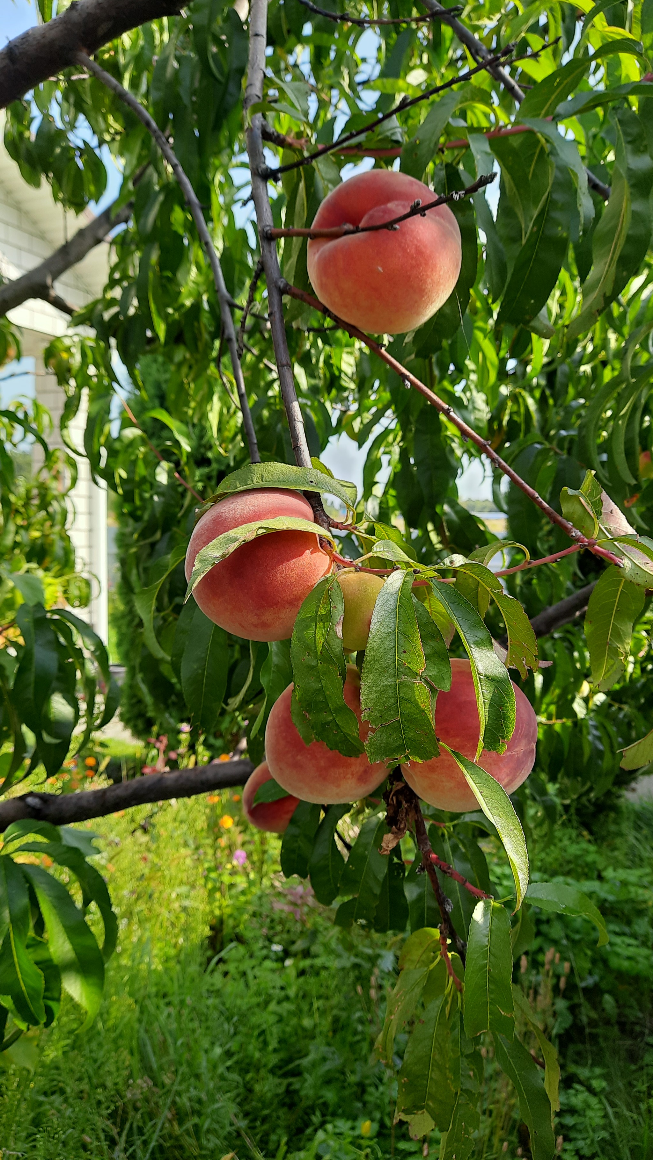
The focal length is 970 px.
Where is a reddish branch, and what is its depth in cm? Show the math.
Position in the image: (456, 423)
Opposite edges: (283, 280), (620, 565)
Apparent size = √((620 − 283)² + (565 − 280)²) = 441 px
Physical size ≈ 21.0 cm
Depth = focal length × physical size ÷ apparent size = 970 × 21.0 ÷ 441 = 46.2 cm
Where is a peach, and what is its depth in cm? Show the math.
Position in the image: (385, 255)
Opposite edges: (373, 169), (394, 333)
Apparent size = √((394 − 373)² + (333 − 169)²) = 165 px
Physical size ≈ 8.2 cm
Depth = focal length × physical size ÷ apparent size = 970 × 8.2 ÷ 165 = 48.2 cm
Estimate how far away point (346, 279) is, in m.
0.475
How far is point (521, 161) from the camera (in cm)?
54.6
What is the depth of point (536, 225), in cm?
54.1
